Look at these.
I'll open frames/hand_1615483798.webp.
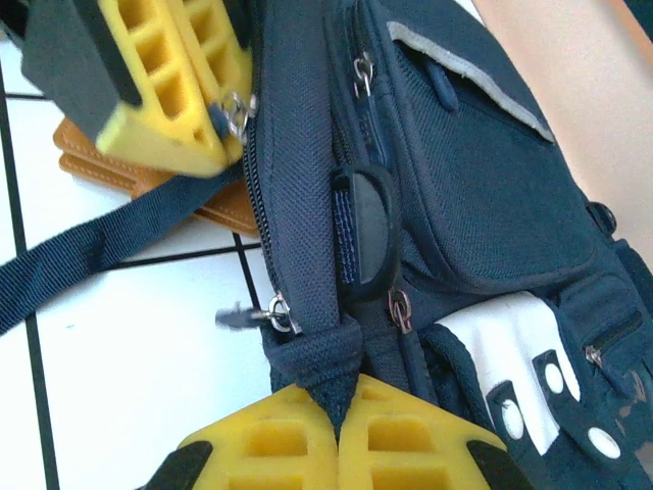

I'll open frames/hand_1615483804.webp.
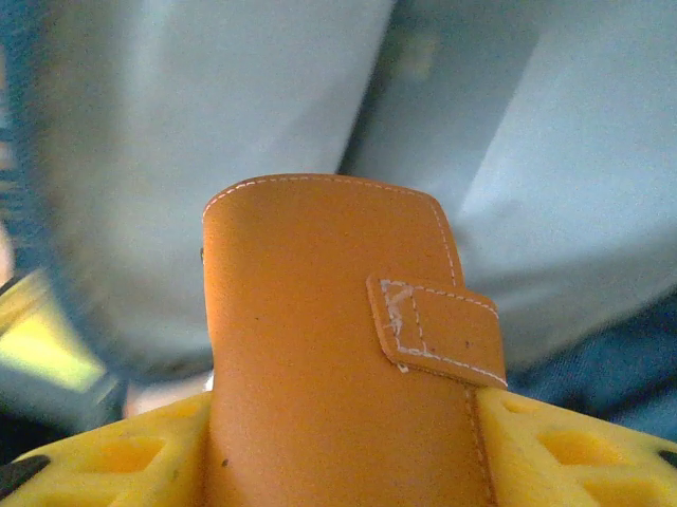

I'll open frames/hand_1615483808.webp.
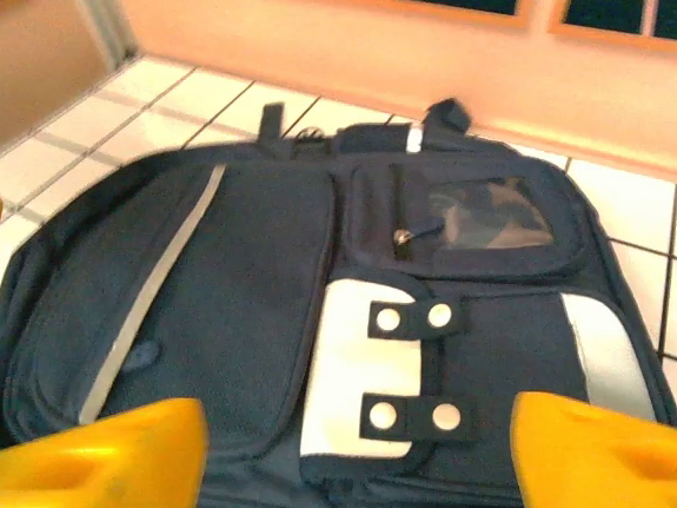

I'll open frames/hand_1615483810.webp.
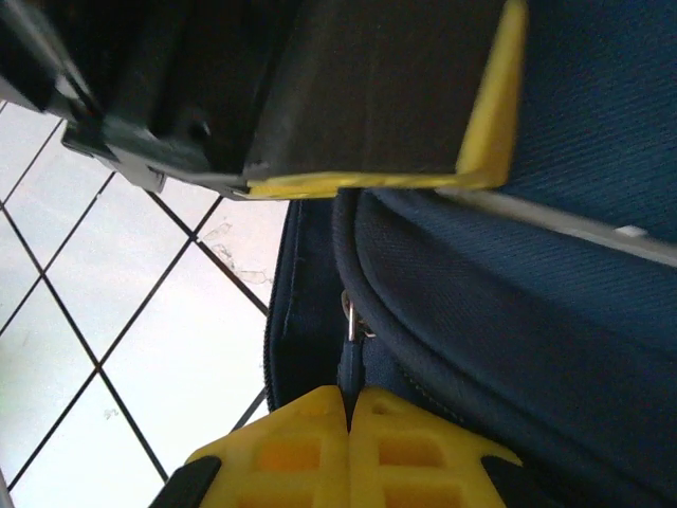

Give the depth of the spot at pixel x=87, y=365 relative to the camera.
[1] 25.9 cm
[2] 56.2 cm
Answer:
[1] 25.9 cm
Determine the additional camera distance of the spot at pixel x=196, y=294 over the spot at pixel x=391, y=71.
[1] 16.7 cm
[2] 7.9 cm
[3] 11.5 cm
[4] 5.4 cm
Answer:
[1] 16.7 cm
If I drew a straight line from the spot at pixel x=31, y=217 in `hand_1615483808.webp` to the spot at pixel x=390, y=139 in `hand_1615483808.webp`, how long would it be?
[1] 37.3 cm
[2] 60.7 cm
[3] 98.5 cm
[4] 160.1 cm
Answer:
[1] 37.3 cm
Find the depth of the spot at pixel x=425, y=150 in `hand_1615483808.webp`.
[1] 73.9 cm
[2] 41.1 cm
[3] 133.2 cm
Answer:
[2] 41.1 cm
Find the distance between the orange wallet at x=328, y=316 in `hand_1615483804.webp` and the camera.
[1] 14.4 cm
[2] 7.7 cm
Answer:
[2] 7.7 cm
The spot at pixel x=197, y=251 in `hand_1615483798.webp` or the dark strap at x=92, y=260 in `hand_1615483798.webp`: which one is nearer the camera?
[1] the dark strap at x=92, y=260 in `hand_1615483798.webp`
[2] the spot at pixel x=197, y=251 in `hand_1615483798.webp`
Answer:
[1] the dark strap at x=92, y=260 in `hand_1615483798.webp`
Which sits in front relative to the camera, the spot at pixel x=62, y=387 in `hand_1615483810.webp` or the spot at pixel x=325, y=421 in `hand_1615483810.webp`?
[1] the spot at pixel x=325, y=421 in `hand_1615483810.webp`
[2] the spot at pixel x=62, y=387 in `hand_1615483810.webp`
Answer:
[1] the spot at pixel x=325, y=421 in `hand_1615483810.webp`
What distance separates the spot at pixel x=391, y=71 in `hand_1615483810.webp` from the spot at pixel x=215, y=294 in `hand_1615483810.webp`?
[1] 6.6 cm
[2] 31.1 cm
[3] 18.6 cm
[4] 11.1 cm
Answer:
[3] 18.6 cm
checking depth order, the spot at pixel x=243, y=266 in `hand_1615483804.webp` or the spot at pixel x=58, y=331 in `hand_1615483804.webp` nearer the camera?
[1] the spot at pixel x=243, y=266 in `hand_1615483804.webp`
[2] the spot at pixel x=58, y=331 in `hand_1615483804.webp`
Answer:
[1] the spot at pixel x=243, y=266 in `hand_1615483804.webp`
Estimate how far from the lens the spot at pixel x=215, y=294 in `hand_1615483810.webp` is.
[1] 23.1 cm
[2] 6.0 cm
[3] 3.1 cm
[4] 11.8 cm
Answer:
[1] 23.1 cm
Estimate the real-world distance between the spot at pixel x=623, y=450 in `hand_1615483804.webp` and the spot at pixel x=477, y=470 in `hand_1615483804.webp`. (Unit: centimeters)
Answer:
2.3 cm
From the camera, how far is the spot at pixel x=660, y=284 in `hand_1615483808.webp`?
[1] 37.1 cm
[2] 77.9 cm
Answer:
[1] 37.1 cm
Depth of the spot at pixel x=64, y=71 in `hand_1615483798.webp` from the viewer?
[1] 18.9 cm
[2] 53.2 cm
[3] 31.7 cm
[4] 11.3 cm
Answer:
[4] 11.3 cm
